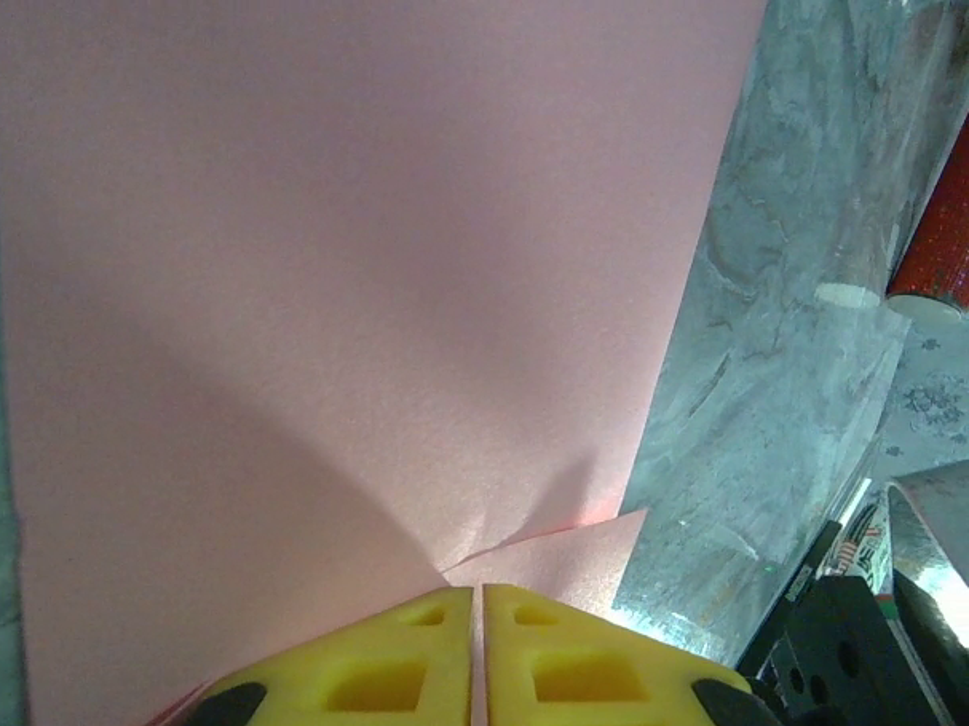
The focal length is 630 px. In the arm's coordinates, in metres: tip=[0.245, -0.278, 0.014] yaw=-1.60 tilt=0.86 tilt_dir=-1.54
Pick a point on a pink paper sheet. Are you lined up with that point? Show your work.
Pink paper sheet: pixel (347, 259)
Spot straight below the gripper: (453, 605)
Error right in the picture ≈ -0.016 m
Error up in the picture ≈ 0.057 m
Picture right, in the arm's axes = (cos(yaw), sin(yaw)) = (cos(-1.60), sin(-1.60)) = (-0.029, -1.000)
Picture up, in the arm's axes = (-sin(yaw), cos(yaw)) = (1.000, -0.029)
Move = error right × picture right + error up × picture up = -0.016 × (-0.029, -1.000) + 0.057 × (1.000, -0.029) = (0.057, 0.014) m
Target = tip + move = (0.245, -0.278) + (0.057, 0.014) = (0.302, -0.264) m
Distance to move = √(0.057² + 0.014²) = 0.059 m
Lined up (within 0.02 m)? 0.059 ≥ 0.02, so no
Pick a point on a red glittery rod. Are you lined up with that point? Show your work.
Red glittery rod: pixel (934, 264)
Spot straight below the gripper: (453, 605)
Error right in the picture ≈ 0.366 m
Error up in the picture ≈ -0.005 m (as if seen from straight overhead; perspective puts the point's pixel above the landing spot)
Picture right, in the arm's axes = (cos(yaw), sin(yaw)) = (cos(-1.60), sin(-1.60)) = (-0.029, -1.000)
Picture up, in the arm's axes = (-sin(yaw), cos(yaw)) = (1.000, -0.029)
Move = error right × picture right + error up × picture up = 0.366 × (-0.029, -1.000) + (-0.005) × (1.000, -0.029) = (-0.016, -0.366) m
Target = tip + move = (0.245, -0.278) + (-0.016, -0.366) = (0.229, -0.644) m
Distance to move = √((-0.016)² + (-0.366)²) = 0.366 m
Lined up (within 0.02 m)? 0.366 ≥ 0.02, so no
